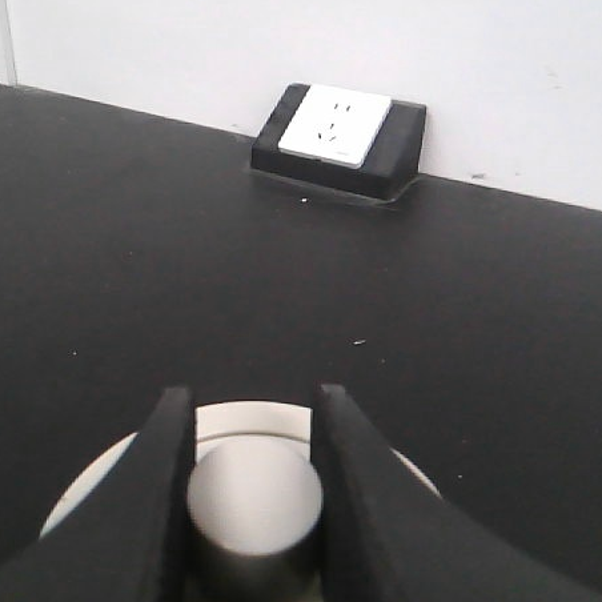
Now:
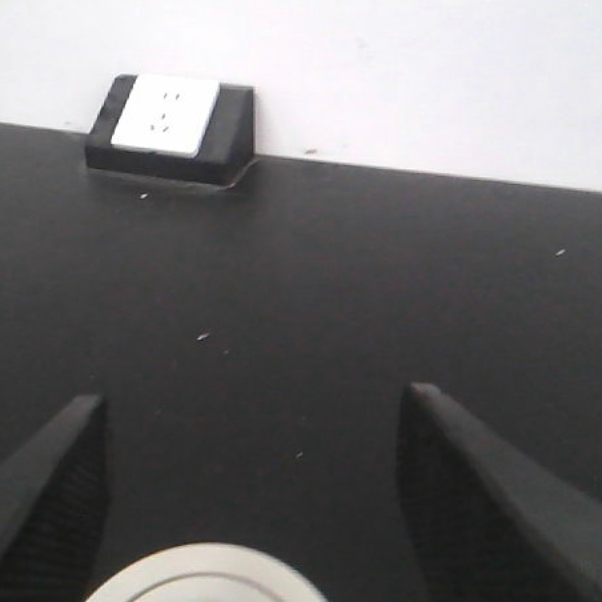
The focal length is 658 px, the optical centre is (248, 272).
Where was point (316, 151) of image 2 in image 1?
[484, 176]
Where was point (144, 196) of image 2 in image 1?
[304, 201]
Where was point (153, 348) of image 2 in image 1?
[308, 344]
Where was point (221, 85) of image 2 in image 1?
[393, 101]
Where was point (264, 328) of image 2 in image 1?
[421, 342]
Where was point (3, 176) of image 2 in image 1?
[174, 167]
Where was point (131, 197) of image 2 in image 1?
[291, 201]
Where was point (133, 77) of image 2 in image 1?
[306, 87]
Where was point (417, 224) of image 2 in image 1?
[592, 262]
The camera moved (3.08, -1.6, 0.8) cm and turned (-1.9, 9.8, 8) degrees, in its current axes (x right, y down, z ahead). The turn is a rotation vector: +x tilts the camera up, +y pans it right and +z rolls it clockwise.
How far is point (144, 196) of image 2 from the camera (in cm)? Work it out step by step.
Same point in image 1: (304, 201)
Lens distortion: small
Without the rotation = (304, 201) rotated by (1.9, -9.8, -8) degrees = (179, 179)
Shift in x = 179 - 144 = 35 px
Pixels from centre = 179 - 248 = -69 px
Depth = (focal length * move right - pixels from centre * move ahead) / shift = (658 * 3.08 - (-69) * 0.8) / 35 = (2026.64 - (-55.2)) / 35 = 2081.84 / 35 = 59.5 cm
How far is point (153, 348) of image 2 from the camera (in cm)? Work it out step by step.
Same point in image 1: (308, 344)
Lens distortion: small
Without the rotation = (308, 344) rotated by (1.9, -9.8, -8) degrees = (203, 321)
Shift in x = 203 - 153 = 50 px
Pixels from centre = 203 - 248 = -45 px
Depth = (focal length * move right - pixels from centre * move ahead) / shift = (658 * 3.08 - (-45) * 0.8) / 50 = (2026.64 - (-36)) / 50 = 2062.64 / 50 = 41.3 cm
